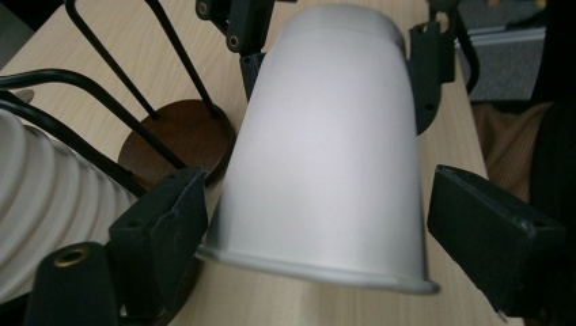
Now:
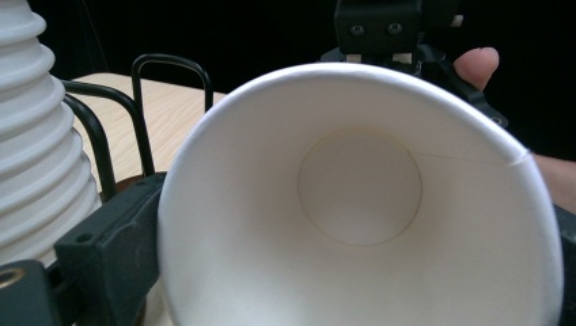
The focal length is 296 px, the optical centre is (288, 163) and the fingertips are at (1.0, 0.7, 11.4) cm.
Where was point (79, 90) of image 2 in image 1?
[14, 84]
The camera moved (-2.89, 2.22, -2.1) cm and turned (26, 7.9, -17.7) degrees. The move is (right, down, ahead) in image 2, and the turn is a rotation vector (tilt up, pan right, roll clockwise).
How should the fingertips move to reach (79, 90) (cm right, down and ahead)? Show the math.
Same point in image 1: (14, 84)
Lens distortion: small
Without the rotation = (14, 84) rotated by (-26, -7.9, 17.7) degrees = (-24, 126)
Shift in x = -24 − 79 = -103 px
Pixels from centre = -24 − 288 = -312 px
Depth = (focal length × move right − pixels from centre × move ahead) / shift = (296 × (-2.89) − (-312) × (-2.1)) / (-103) = (-855.44 − 655.2) / (-103) = -1510.64 / (-103) = 14.7 cm
Right of the camera = (x − centre x) × depth / focal length = (79 − 288) × 14.7 / 296 = -10.4 cm
Down from the camera = (y − centre y) × depth / focal length = (90 − 163) × 14.7 / 296 = -3.6 cm
From the fingertips = (right, down, depth) − fingertips = (-10.4, -3.6, 14.7) − (1.0, 0.7, 11.4) = (-11.4, -4.3, 3.3) cm
Would closing now pinch that exact spot? no
